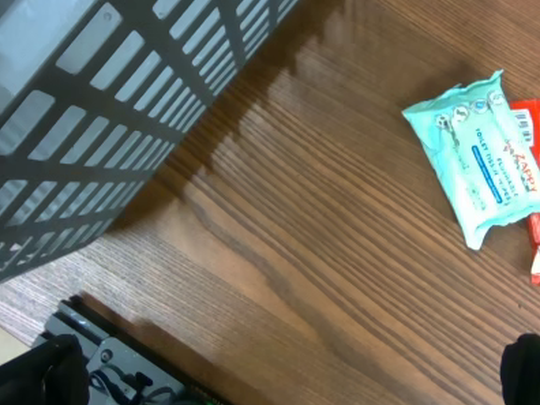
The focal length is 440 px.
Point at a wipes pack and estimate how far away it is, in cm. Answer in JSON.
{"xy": [480, 156], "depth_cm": 34.4}
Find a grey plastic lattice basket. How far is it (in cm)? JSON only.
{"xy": [7, 172], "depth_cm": 15.7}
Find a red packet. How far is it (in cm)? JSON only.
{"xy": [528, 111], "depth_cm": 36.8}
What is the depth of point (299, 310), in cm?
37.5
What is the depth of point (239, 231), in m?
0.377
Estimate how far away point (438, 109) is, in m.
0.352
